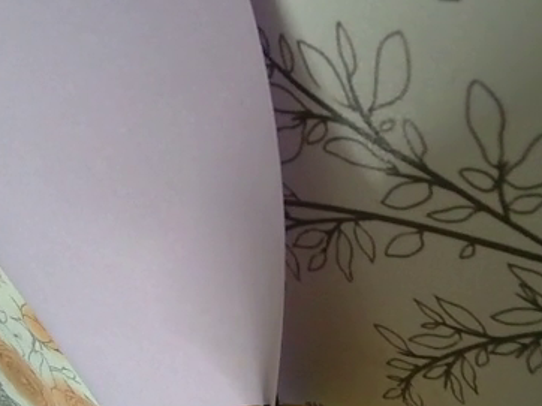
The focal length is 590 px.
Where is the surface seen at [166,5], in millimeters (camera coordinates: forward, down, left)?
(65, -22, 12)

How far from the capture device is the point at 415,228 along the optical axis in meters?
0.062

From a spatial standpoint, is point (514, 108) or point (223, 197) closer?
point (514, 108)

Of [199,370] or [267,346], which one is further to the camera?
[199,370]

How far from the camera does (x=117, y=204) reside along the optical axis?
0.095 meters

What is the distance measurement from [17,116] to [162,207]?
0.034 meters

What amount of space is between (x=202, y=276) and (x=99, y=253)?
2.8 centimetres

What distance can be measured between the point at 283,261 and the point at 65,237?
0.056m

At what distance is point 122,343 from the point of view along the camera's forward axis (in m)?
0.126

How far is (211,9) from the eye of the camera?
62 millimetres

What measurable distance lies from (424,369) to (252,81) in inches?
1.61

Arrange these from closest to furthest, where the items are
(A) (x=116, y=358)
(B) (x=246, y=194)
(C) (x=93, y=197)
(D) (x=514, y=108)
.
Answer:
(D) (x=514, y=108)
(B) (x=246, y=194)
(C) (x=93, y=197)
(A) (x=116, y=358)

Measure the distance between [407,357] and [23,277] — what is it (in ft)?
0.339

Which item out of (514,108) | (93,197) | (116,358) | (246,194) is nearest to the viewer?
(514,108)

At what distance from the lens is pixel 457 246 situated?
0.195 feet

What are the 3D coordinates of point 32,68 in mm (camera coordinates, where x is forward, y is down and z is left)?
(89, -21, 37)

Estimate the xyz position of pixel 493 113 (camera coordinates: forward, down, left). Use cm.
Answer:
(5.0, -0.8, -1.9)

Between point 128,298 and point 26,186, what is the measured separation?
0.029 metres

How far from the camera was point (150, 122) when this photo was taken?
0.257 ft

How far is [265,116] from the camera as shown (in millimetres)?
66

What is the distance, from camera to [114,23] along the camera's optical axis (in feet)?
0.237

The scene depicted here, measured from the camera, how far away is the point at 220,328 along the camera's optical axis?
96 mm

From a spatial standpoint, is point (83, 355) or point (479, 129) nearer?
point (479, 129)
